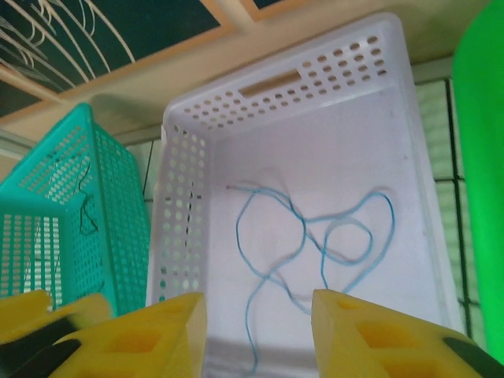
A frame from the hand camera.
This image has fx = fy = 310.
What's the distance from the claw tips to the teal basket at <118, 197>? Give it in meters. Round it. ~0.34 m
Left of the end effector or right of it, where's the bright green basket at <480, 157>? right
How far in front of the tool tip does the bright green basket at <480, 157> sit along the approach axis, ignoring sideways offset? Give it in meters. Round it. ~0.10 m
